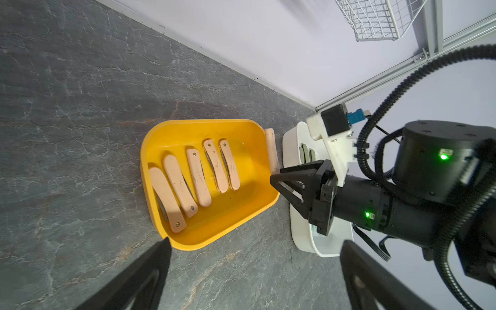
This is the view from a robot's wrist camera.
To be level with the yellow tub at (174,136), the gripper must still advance 197 mm.
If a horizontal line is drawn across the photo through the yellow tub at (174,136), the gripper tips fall below it.
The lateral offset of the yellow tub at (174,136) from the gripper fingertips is 120 mm left.
